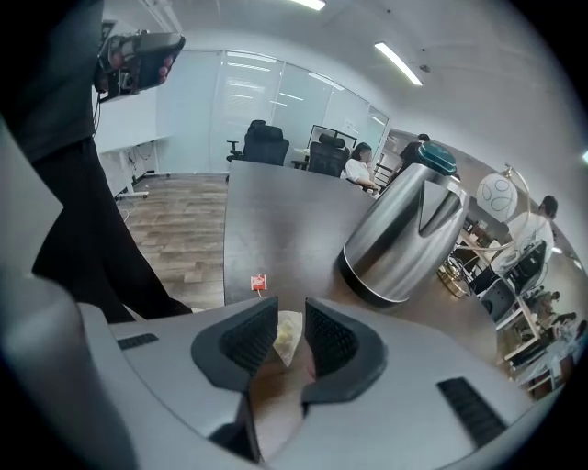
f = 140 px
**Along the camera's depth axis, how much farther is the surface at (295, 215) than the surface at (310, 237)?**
Around 0.057 m.

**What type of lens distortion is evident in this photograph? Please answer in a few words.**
Wide-angle fisheye distortion

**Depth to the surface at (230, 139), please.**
Around 2.251 m.

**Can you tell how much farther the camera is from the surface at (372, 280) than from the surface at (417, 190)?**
Around 0.049 m.

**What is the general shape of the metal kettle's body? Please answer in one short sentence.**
The body is roughly cylindrical and narrows towards the top.

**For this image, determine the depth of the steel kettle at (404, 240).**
Around 0.147 m.

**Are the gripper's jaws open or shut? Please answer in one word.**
Open

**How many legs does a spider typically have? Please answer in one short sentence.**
A spider typically has eight legs.

